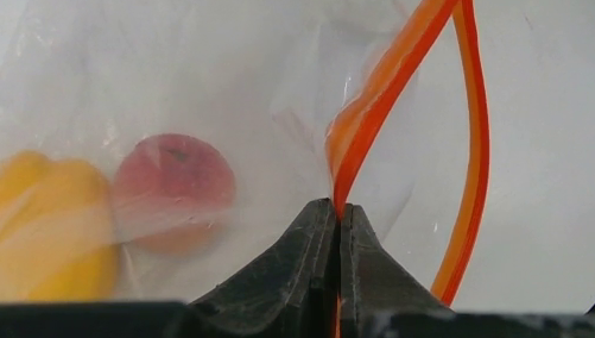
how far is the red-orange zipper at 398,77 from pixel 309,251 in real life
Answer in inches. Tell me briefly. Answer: Going straight from pixel 309,251 to the red-orange zipper at 398,77 covers 3 in.
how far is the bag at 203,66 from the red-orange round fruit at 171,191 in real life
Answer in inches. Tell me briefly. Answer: Going straight from the red-orange round fruit at 171,191 to the bag at 203,66 covers 3 in.
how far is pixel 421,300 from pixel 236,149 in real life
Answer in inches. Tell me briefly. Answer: Going straight from pixel 236,149 to pixel 421,300 covers 10 in.
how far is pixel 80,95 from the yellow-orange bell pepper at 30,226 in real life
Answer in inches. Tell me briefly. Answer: Going straight from the yellow-orange bell pepper at 30,226 to pixel 80,95 covers 4 in.
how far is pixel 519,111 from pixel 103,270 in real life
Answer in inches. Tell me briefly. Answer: Going straight from pixel 103,270 to pixel 519,111 covers 13 in.
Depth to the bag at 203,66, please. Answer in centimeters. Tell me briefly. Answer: The camera sees the bag at 203,66 at a depth of 35 cm.
